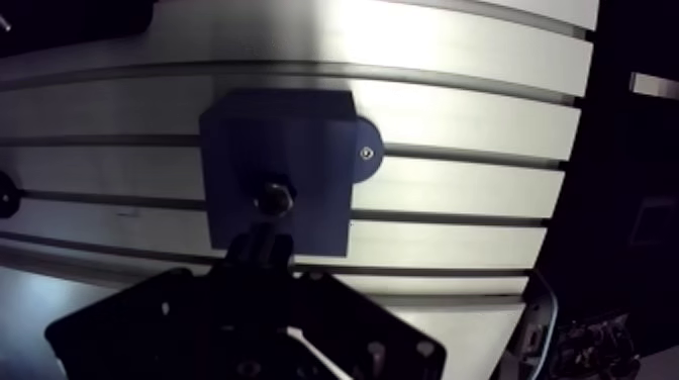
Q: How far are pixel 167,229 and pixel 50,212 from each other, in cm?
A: ~12.3 centimeters
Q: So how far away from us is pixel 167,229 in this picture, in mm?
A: ~281 millimeters
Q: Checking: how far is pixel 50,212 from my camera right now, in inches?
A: ~10.8 inches
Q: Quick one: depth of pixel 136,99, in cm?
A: ~23.3 centimeters
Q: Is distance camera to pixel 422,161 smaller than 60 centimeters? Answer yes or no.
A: Yes
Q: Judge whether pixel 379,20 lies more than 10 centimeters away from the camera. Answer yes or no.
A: Yes
